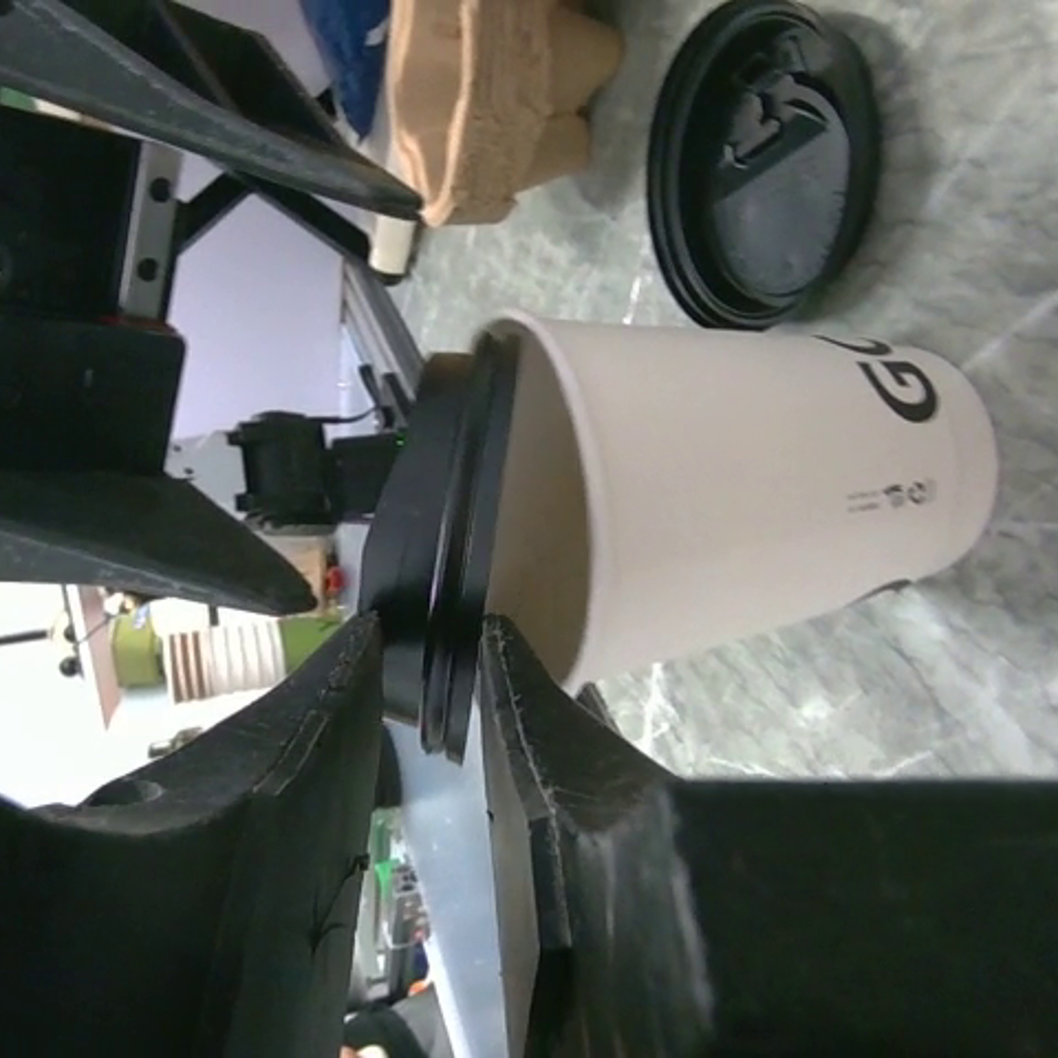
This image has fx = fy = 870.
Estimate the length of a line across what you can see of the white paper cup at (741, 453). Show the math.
Physical size ≈ 6.5 cm
Endpoints: (741, 334), (743, 636)
Size in pixels = sqrt((743 - 741)^2 + (636 - 334)^2) = 302 px
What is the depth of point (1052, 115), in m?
0.178
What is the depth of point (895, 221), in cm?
21.9
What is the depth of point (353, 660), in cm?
12.0
